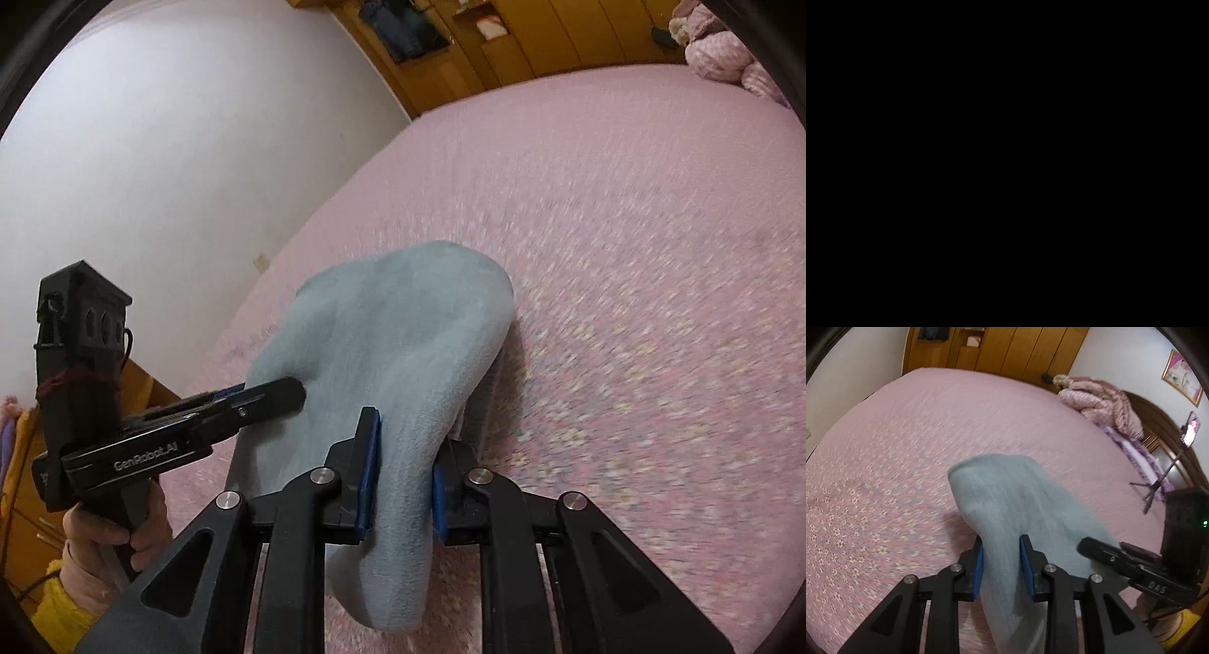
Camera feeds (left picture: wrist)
Distance of the white wall at pixel (x=176, y=150) from the lens in centimeters? A rough figure will do. Don't use digits.
One hundred four centimetres.
Which is further into the scene, point (x=514, y=372) or point (x=354, y=88)?
Point (x=354, y=88).
Does the camera see point (x=646, y=185) from a shorter distance than point (x=415, y=574)? Write 1 for yes and 0 for no.
0
Next: point (x=451, y=376) or point (x=230, y=285), which is closer to the camera?
Point (x=451, y=376).
what is distance of point (x=528, y=261) to the camera
(Unit: centimeters) A rough figure will do. Don't use digits.
Twenty-six centimetres.
